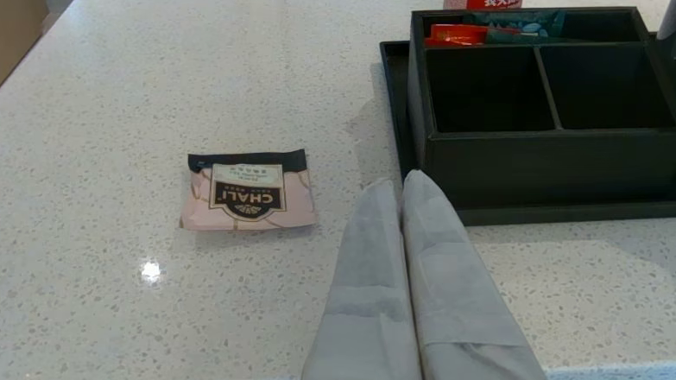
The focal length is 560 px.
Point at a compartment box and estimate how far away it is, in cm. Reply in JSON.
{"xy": [547, 120], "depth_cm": 35.6}
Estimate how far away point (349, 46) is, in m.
0.572
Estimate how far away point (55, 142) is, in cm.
46.0
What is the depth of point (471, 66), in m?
0.392
